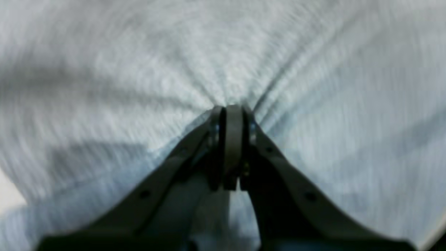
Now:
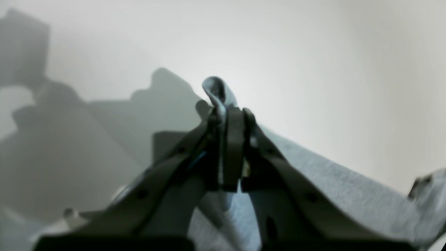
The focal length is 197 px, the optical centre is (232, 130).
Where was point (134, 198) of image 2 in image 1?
on the gripper
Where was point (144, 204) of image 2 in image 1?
on the gripper
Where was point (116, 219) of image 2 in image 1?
on the gripper
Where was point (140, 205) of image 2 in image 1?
on the gripper
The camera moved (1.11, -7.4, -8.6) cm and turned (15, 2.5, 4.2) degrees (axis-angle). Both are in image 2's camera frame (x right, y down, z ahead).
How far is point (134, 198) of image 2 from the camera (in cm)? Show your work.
Same point in image 1: it moves with the camera, so can't triangulate
Estimated depth ≈ 6.0 cm
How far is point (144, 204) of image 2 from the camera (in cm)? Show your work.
Same point in image 1: it moves with the camera, so can't triangulate
Estimated depth ≈ 5.8 cm
